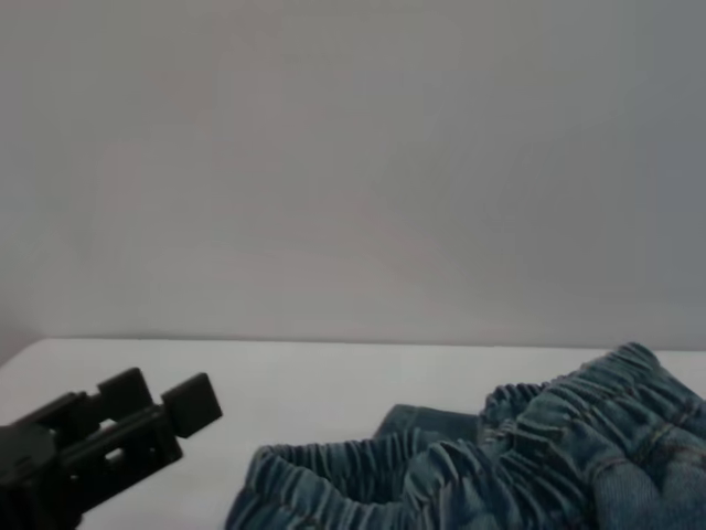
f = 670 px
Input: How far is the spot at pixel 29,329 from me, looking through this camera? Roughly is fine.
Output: 67cm
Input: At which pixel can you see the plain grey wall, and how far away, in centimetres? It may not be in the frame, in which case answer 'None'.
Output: 353,165, 35cm
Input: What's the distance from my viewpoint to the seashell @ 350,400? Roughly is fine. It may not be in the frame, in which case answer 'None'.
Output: None
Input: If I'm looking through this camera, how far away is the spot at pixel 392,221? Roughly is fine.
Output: 37cm
